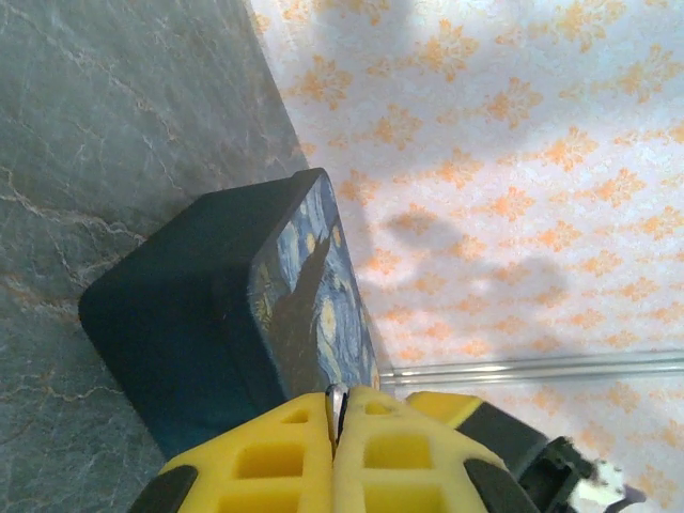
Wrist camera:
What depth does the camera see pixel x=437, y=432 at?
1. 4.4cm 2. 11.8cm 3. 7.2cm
3. 7.2cm
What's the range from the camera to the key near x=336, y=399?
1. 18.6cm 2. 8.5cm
2. 8.5cm
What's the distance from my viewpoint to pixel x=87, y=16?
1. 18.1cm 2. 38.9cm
1. 18.1cm
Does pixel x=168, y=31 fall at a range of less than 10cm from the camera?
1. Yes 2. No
2. No
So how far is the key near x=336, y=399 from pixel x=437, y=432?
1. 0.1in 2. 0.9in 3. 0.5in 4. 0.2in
2. 0.9in
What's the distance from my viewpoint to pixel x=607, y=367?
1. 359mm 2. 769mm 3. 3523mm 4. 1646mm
2. 769mm
